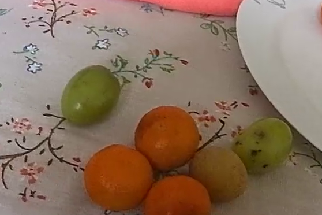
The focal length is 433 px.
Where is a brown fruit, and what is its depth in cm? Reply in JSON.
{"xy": [219, 172], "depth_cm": 20.3}
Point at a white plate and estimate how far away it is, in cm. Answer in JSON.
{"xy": [314, 97], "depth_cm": 26.7}
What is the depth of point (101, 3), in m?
0.306
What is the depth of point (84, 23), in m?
0.287
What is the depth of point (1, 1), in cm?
29.5
